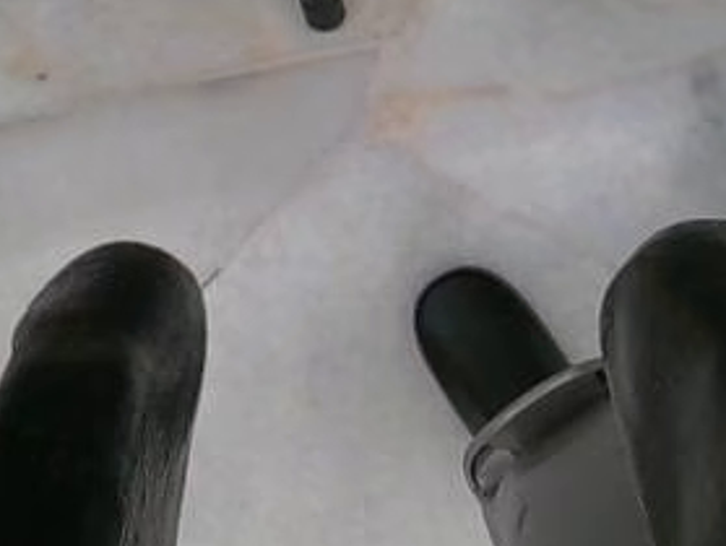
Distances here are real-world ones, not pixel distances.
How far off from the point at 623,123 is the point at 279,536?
0.320 meters

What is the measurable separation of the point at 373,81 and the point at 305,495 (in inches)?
9.88

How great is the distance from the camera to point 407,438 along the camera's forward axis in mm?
615

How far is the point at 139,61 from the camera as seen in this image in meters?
0.612

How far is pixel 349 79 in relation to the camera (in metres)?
0.606

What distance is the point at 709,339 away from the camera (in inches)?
3.30

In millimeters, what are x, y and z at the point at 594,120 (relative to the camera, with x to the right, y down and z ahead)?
(133, -89, 601)

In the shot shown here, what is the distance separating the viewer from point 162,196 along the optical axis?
61.6cm

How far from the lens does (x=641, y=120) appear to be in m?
0.600

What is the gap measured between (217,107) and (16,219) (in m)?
0.142

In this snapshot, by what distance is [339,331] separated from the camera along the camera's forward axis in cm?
61.5

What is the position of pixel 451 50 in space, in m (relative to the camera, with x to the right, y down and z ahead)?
(0.050, -0.131, 0.602)

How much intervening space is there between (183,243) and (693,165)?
0.998 feet

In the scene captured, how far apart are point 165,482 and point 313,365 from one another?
1.744 ft

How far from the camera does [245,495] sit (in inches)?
24.50

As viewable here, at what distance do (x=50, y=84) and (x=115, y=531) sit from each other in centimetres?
58.9

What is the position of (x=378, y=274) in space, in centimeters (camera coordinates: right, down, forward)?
(0.7, 0.0, 61.3)

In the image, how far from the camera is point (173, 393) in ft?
0.299
